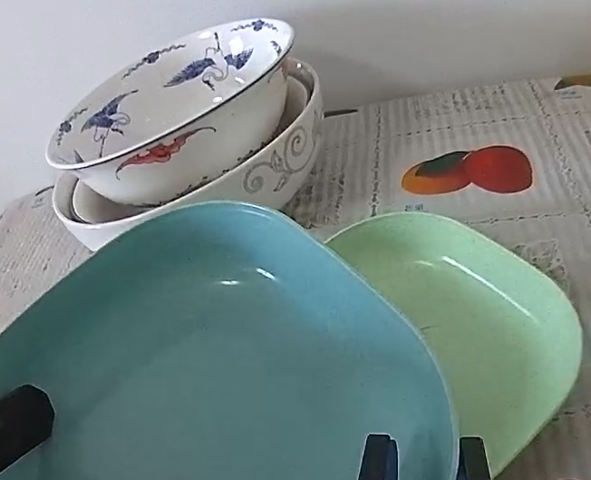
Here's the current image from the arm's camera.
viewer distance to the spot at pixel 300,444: 14.2 centimetres
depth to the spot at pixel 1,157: 53.2 centimetres
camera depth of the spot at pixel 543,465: 19.4 centimetres
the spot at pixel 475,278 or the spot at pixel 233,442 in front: the spot at pixel 233,442
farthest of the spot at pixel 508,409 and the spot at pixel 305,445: the spot at pixel 508,409
